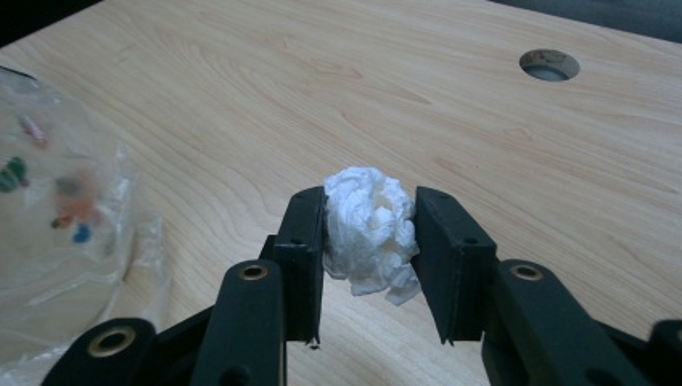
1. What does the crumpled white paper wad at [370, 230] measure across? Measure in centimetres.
2.3 centimetres
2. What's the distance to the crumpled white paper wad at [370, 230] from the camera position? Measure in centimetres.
9.1 centimetres
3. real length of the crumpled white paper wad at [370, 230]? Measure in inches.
1.4 inches
